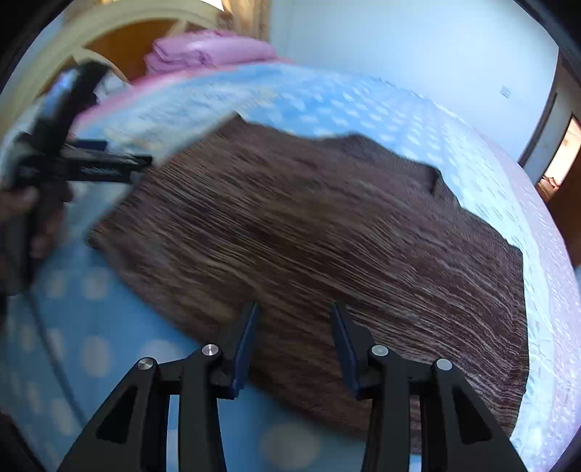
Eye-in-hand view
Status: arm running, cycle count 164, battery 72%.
**What's the depth of the spot at x=402, y=108 in this frame, in centimeters? No need to be exact. Spell it out.**
fifty-three centimetres

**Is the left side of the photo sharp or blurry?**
Blurry

**distance from camera to the spot @ x=309, y=232, in centimeters? No need to be exact. Spell it out.**
seventeen centimetres

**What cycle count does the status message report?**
The reported cycle count is 164.

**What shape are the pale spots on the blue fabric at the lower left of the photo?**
The pale spots are round.

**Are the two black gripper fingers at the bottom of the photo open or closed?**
Open

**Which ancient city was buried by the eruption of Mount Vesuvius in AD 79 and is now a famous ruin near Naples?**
The city was Pompeii.

